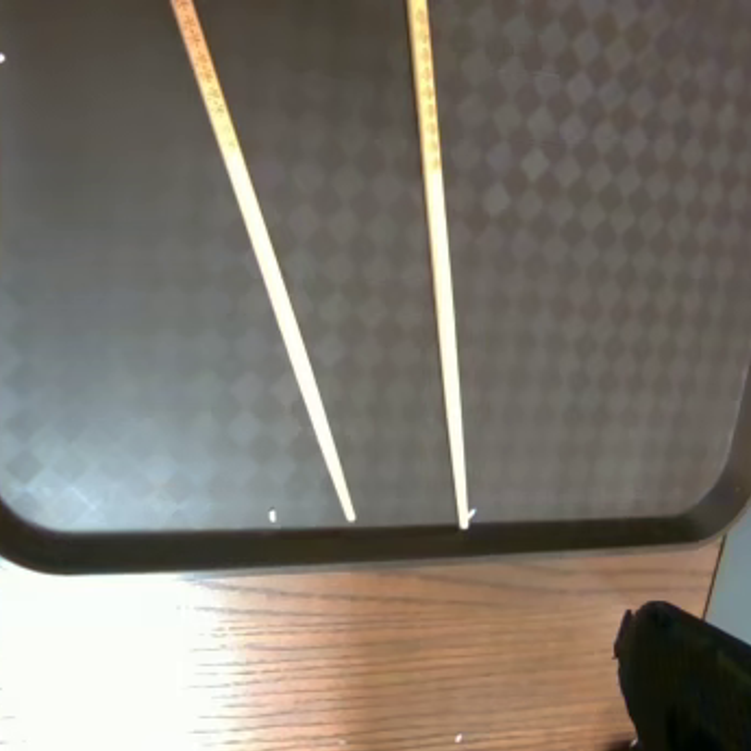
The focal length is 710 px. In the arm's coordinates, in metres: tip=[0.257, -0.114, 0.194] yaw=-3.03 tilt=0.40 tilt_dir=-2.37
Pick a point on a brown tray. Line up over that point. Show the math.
Brown tray: at (645, 118)
Where the gripper would land: (124, 374)
Offset right in the picture ≈ 0.242 m
Offset up in the picture ≈ 0.111 m
Picture right, in the arm's axes = (cos(yaw), sin(yaw)) = (cos(-3.03), sin(-3.03)) = (-0.994, -0.111)
Picture up, in the arm's axes = (-sin(yaw), cos(yaw)) = (0.111, -0.994)
Move = offset right × picture right + offset up × picture up = 0.242 × (-0.994, -0.111) + 0.111 × (0.111, -0.994) = (-0.228, -0.137) m
Target = tip + move = (0.257, -0.114) + (-0.228, -0.137) = (0.029, -0.251) m
Distance to move = √((-0.228)² + (-0.137)²) = 0.266 m
Lined up to begin with (within 0.02 m)? 0.266 ≥ 0.02, so no
